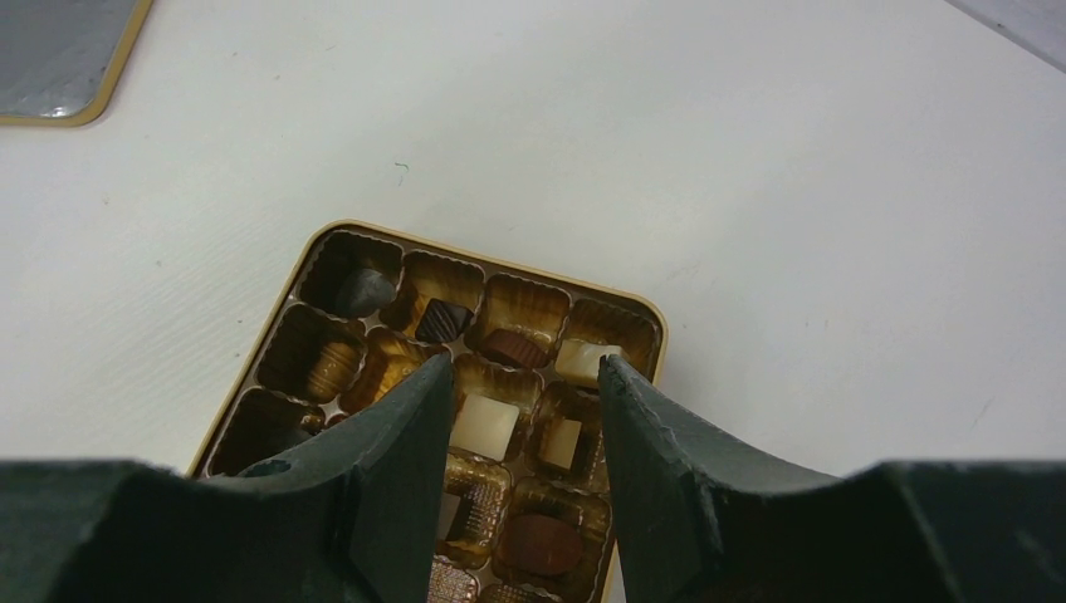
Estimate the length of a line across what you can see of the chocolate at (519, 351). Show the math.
Real size ≈ 3.3 cm
Edge pixels: (483, 341), (547, 360)
Size in pixels = √((547 − 483)² + (360 − 341)²) = 67 px
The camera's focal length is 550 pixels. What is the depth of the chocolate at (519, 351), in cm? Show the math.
Distance from the camera = focal length × real size / size in pixels = 550 × 3.3 / 67 = 27.1 cm
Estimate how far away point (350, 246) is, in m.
0.276
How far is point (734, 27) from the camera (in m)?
0.392
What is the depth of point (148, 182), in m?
0.351
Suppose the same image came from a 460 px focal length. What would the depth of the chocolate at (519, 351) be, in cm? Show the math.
Distance from the camera = focal length × real size / size in pixels = 460 × 3.3 / 67 = 22.7 cm
